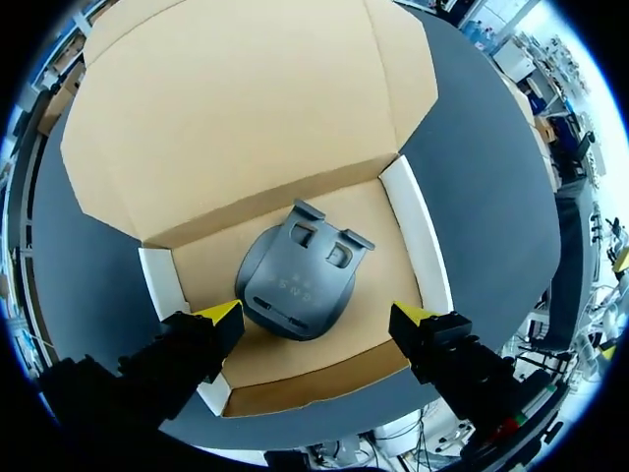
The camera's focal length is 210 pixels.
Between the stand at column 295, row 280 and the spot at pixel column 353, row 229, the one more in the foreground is the stand at column 295, row 280.
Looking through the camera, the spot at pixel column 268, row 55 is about 7.6 centimeters away.
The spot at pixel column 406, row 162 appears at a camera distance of 12.5 centimeters.
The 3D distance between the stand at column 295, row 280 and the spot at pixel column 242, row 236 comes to 5.3 centimeters.
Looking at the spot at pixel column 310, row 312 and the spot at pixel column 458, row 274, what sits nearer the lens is the spot at pixel column 310, row 312.
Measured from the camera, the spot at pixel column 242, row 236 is 14.8 centimeters away.
